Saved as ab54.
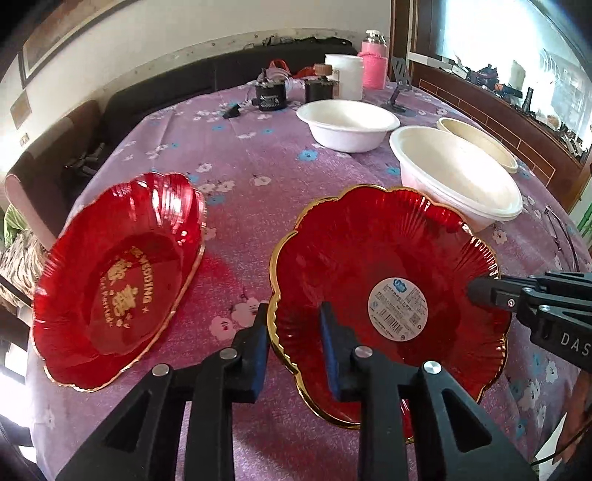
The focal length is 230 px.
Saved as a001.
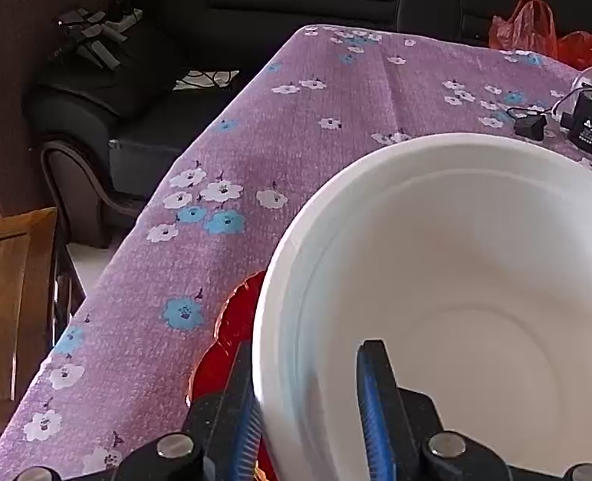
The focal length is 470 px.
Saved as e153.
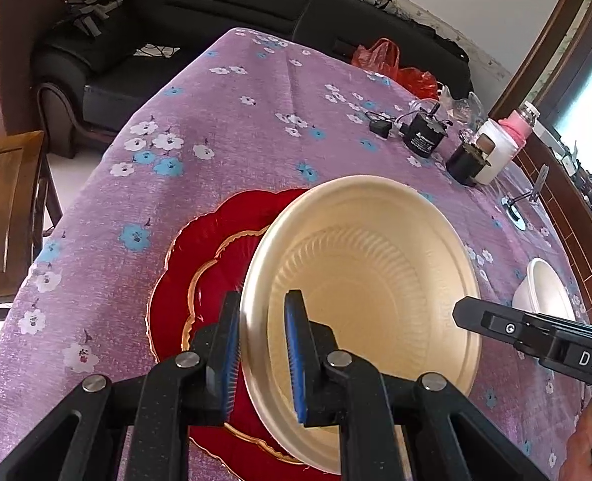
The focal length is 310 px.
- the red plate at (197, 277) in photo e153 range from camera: 17.0 cm
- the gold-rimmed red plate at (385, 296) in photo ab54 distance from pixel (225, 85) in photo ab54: 148.5 cm
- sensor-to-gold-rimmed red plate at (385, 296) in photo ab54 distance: 14.4 cm
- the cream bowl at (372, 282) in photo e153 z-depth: 17.3 cm
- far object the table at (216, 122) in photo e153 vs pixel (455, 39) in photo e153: pixel (455, 39) in photo e153
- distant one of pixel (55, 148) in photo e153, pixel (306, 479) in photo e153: pixel (55, 148) in photo e153
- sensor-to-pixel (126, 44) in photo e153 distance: 90.6 cm
